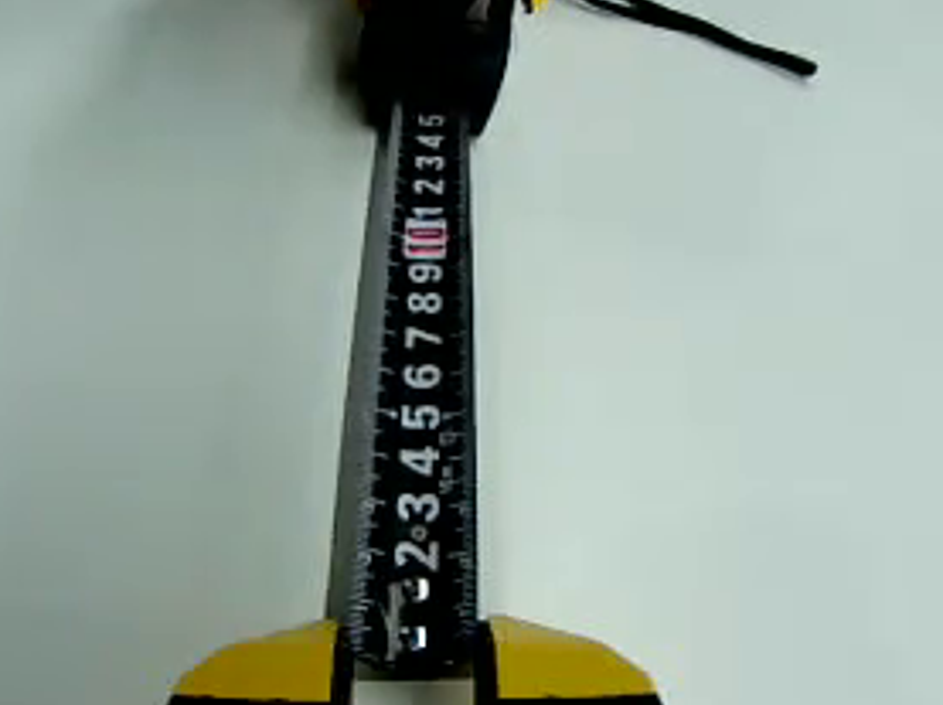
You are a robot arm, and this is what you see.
* **lens-to-tape measure distance:** 13 centimetres
